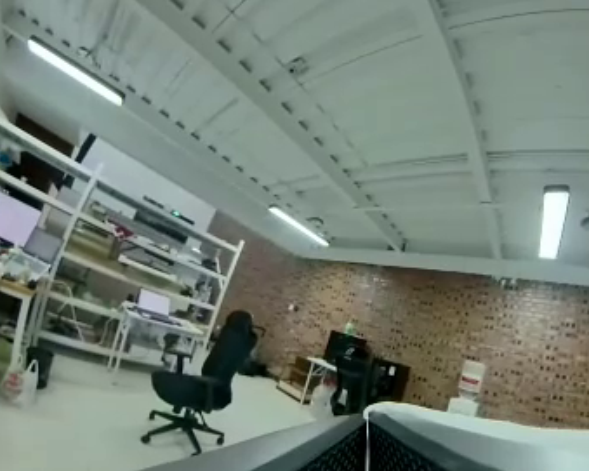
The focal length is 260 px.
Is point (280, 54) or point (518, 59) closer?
point (518, 59)

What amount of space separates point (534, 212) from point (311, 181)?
2.542 metres

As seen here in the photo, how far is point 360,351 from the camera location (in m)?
2.448

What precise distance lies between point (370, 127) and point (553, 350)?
302.1cm

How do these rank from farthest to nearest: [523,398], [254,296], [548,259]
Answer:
1. [254,296]
2. [548,259]
3. [523,398]

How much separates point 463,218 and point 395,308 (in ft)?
5.206

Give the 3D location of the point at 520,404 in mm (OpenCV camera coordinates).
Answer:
(2365, 1773, 1767)

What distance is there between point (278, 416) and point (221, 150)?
131.82 inches

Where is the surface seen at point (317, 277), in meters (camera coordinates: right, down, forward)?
(0.401, 0.760, 4.759)

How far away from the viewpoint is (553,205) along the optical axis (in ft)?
4.324

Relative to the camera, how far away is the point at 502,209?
2.151m

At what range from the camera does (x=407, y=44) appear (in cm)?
134.8

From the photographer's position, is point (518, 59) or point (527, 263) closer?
point (518, 59)

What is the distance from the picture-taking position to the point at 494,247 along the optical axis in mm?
2536

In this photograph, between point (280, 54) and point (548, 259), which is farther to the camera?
point (548, 259)

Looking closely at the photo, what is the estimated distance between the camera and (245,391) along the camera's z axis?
3.218 metres

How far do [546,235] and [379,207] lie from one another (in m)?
1.792

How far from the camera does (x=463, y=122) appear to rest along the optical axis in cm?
144.6

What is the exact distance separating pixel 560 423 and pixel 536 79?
125.56 inches

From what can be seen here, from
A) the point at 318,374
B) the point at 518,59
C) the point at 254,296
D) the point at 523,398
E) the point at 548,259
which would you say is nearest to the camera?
the point at 518,59

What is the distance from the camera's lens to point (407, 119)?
185.9 cm

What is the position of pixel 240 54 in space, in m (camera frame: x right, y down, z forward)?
(-0.463, -1.409, 1.942)

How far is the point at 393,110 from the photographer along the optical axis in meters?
1.849
